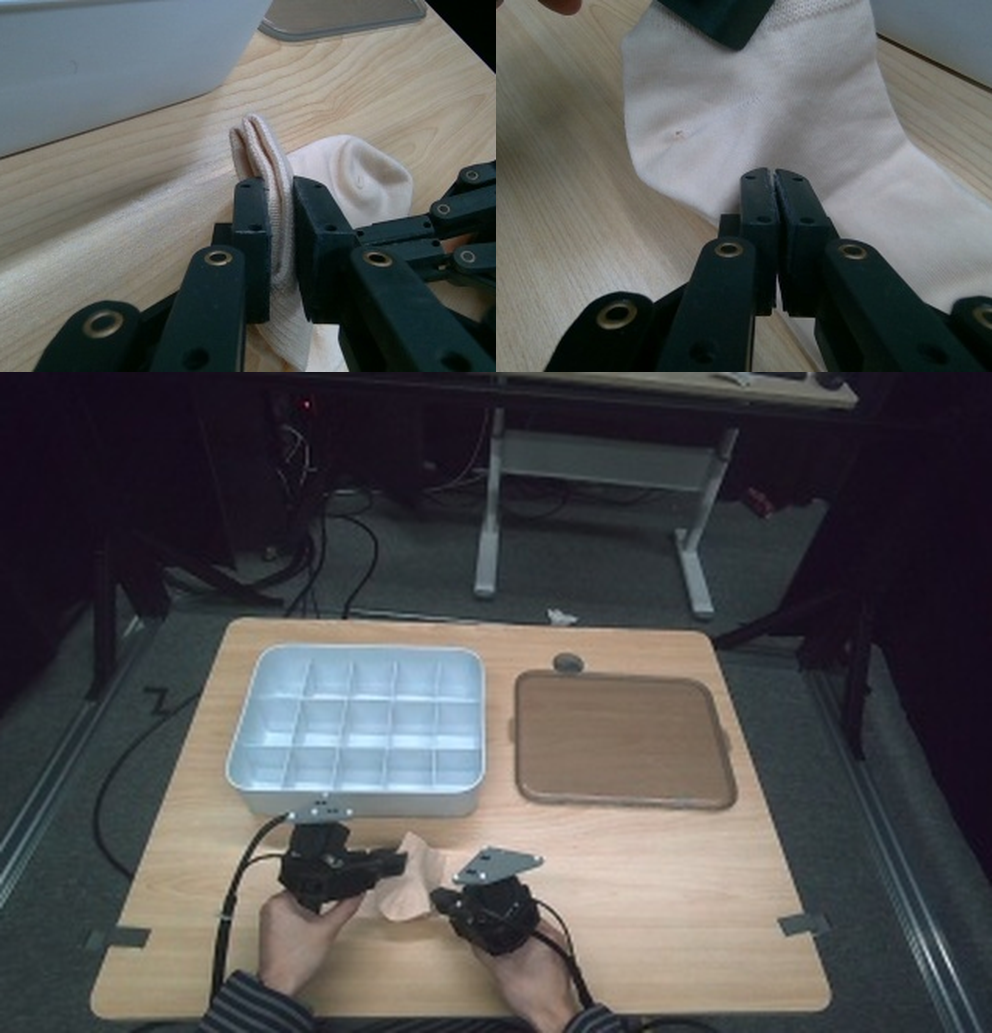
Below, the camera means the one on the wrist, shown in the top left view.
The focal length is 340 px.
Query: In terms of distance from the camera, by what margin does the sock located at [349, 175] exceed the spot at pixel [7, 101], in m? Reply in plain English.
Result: That's about 0.097 meters.
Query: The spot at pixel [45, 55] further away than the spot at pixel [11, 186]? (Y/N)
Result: N
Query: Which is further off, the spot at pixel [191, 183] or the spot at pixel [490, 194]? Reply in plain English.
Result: The spot at pixel [191, 183] is the more distant one.
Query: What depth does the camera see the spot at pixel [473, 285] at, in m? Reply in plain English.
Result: Its depth is about 0.130 meters.
